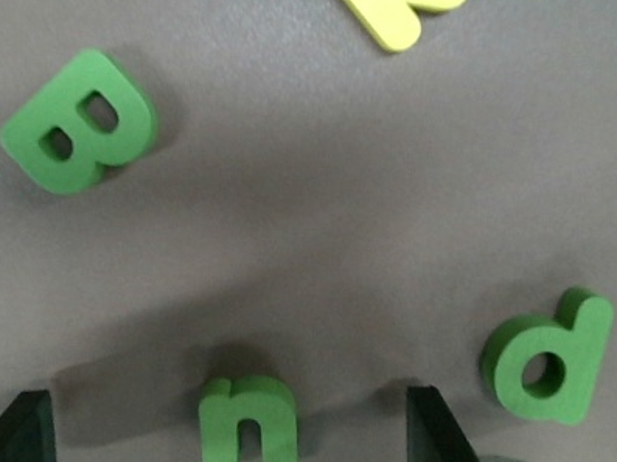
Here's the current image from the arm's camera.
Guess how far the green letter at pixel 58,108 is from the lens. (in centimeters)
Looks like 13.1 cm.

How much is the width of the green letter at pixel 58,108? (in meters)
My estimate is 0.031 m.

